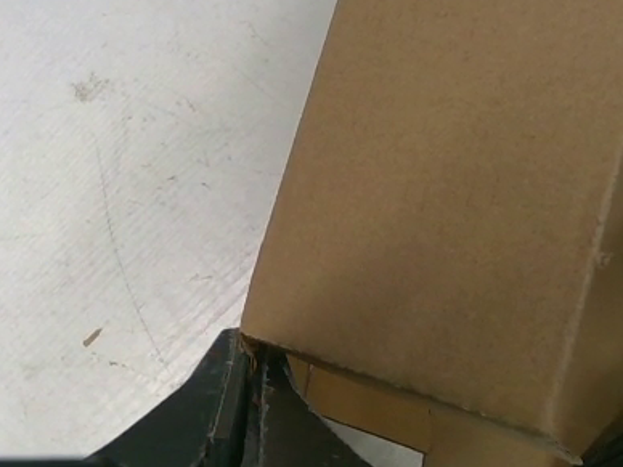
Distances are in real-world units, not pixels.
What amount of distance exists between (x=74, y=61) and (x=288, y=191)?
238 mm

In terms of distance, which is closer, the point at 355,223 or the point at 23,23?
the point at 355,223

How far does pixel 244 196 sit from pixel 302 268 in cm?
18.6

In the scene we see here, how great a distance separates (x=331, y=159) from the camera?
0.466 feet

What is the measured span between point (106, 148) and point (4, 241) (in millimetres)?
72

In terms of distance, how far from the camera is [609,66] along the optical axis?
0.150m

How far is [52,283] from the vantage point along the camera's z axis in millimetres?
314

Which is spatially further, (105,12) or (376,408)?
(105,12)

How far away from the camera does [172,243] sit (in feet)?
1.030

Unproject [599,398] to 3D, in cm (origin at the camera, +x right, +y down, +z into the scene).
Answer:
(13.4, 7.7, 29.6)

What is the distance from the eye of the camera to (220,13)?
1.076ft

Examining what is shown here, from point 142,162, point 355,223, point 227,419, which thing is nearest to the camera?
point 227,419

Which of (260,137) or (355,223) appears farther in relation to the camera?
(260,137)

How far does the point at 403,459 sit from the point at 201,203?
0.518 feet

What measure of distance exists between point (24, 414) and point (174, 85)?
0.184 m

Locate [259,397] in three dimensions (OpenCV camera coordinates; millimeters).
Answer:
(-9, 27, 103)

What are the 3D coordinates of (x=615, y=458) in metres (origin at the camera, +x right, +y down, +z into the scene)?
(0.112, 0.083, 0.233)

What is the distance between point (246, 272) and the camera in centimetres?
31.0

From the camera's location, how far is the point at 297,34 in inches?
12.76

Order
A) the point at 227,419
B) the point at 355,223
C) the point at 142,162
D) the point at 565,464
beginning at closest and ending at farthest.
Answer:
the point at 227,419 < the point at 355,223 < the point at 565,464 < the point at 142,162

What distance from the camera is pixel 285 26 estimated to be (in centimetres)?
32.5

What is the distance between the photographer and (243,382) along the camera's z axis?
4.28 inches

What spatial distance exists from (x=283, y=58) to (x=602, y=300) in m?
0.193
